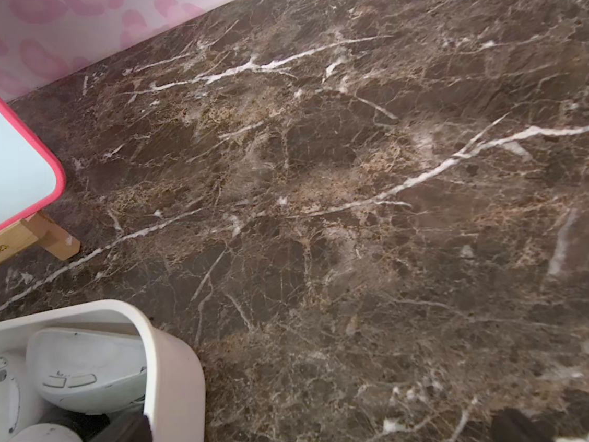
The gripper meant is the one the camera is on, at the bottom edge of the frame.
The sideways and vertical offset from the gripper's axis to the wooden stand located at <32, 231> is 23.2 centimeters left and 3.9 centimeters down.
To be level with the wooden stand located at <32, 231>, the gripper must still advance 19.0 centimeters.
